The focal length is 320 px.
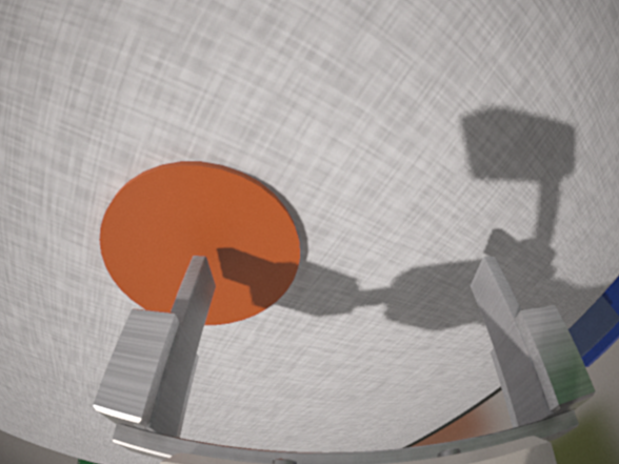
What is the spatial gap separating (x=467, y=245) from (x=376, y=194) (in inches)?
2.71

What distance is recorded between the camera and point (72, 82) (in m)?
0.077

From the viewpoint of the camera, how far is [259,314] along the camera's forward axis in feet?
0.514

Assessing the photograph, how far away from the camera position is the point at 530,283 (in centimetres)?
19.8

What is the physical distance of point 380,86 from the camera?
0.099 m

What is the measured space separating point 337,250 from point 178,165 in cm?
7.6

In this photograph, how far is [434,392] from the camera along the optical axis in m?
0.287

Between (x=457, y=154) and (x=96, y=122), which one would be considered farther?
(x=457, y=154)

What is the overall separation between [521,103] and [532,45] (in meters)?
0.027

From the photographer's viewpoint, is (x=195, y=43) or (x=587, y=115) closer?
(x=195, y=43)

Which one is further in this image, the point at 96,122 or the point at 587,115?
the point at 587,115

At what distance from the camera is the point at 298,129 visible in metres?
0.104

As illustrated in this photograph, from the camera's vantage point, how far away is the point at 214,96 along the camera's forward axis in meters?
0.092

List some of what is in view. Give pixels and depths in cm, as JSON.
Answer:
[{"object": "coaster", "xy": [200, 223], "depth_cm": 11.5}]

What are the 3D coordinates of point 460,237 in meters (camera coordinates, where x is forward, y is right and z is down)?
(0.150, 0.077, 0.003)

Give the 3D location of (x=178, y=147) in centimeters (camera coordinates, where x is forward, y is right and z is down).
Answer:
(10.0, -4.5, -2.8)

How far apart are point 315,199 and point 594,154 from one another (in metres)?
0.174

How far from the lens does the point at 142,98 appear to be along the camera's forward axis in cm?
8.7
